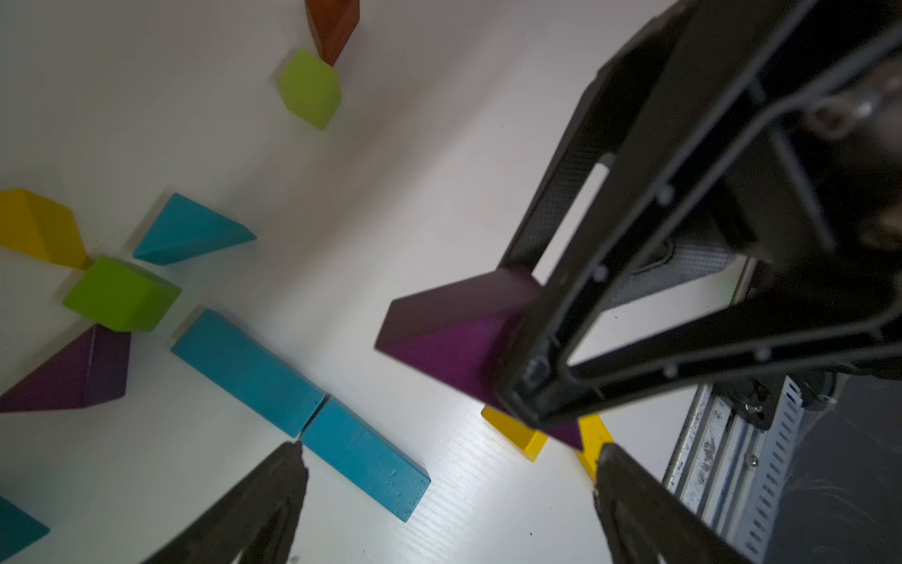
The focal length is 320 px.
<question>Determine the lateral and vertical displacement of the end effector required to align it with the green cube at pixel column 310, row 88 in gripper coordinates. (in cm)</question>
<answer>To line the gripper up with the green cube at pixel column 310, row 88 in its own frame, it should move 9.6 centimeters to the left and 10.1 centimeters up.</answer>
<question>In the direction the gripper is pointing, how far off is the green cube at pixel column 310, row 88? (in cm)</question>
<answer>Only counting the approach direction, the green cube at pixel column 310, row 88 is forward of the fingertip plane by 18.7 centimeters.</answer>
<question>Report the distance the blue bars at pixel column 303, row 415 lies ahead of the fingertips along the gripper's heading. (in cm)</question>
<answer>In the gripper's forward direction, the gap from the tips to the blue bars at pixel column 303, row 415 measures 8.3 centimeters.</answer>
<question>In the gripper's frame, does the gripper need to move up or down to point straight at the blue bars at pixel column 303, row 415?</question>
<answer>To aim directly at the blue bars at pixel column 303, row 415, the end effector must shift, in its own frame, down.</answer>
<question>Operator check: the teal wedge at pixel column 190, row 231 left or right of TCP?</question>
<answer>The teal wedge at pixel column 190, row 231 is positioned to the gripper's left.</answer>
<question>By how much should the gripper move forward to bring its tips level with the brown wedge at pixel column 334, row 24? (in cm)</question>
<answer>Along the tool axis, the brown wedge at pixel column 334, row 24 sits beyond the tool tip by 22.0 centimeters.</answer>
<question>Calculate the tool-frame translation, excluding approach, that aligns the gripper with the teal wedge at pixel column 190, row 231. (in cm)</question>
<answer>In the tool frame, pointing the fingers straight at the teal wedge at pixel column 190, row 231 calls for a shift of 15.4 centimeters to the left and 2.8 centimeters up.</answer>
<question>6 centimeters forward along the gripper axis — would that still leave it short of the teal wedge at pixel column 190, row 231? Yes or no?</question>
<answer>Yes</answer>
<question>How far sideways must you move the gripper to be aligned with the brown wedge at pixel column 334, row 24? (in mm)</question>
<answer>The lateral move that lines the hand up with the brown wedge at pixel column 334, row 24 is 84 millimeters to the left.</answer>
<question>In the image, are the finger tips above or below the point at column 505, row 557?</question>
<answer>In the image, the finger tips are above the point at column 505, row 557.</answer>
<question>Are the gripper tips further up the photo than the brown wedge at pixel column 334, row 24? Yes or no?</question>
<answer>No.</answer>
